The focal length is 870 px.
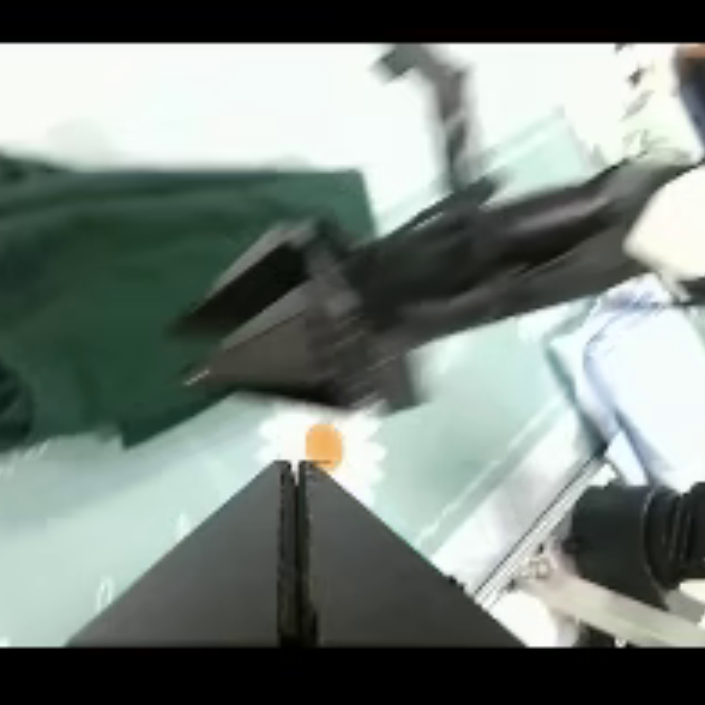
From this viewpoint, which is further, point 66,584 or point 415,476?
point 415,476

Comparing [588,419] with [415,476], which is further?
[588,419]

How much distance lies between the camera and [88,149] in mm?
543

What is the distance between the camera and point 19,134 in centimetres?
51.5

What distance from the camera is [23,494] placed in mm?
485

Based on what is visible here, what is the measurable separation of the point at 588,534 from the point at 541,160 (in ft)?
1.218

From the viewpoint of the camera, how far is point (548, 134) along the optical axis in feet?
2.939

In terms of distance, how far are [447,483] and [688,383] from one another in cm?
35.9

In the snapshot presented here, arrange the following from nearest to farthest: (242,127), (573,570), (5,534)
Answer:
(5,534) < (242,127) < (573,570)

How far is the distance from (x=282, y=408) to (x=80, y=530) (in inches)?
6.77

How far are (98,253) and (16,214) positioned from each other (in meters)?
0.056

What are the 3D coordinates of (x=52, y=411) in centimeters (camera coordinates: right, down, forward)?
(-17.7, 3.5, 50.2)

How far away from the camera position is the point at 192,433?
566 millimetres

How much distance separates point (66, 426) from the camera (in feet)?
1.665

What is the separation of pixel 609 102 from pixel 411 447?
1.704 feet

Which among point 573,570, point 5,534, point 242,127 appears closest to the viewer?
point 5,534

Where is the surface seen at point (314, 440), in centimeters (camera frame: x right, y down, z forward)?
(-2.8, 6.5, 63.5)

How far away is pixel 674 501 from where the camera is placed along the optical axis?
69.0 cm

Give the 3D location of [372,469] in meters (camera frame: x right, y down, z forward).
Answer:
(0.015, 0.090, 0.669)

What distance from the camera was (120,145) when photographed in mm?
560

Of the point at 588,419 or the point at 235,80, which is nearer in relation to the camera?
the point at 235,80

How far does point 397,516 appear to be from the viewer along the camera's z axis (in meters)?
0.680

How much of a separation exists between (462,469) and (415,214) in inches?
8.71
